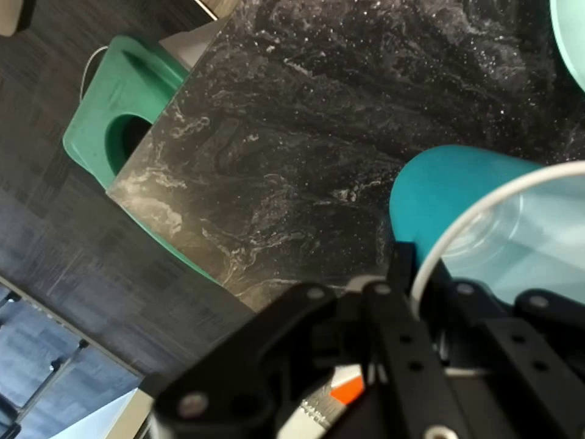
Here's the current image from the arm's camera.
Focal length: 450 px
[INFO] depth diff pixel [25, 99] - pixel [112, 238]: -0.30 meters
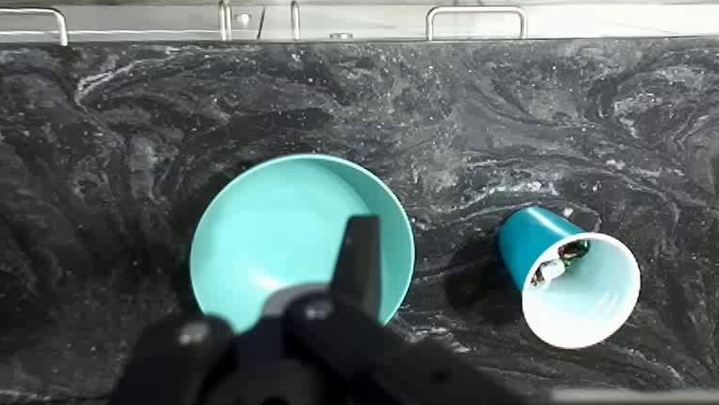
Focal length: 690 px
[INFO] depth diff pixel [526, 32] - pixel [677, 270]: -0.11 meters
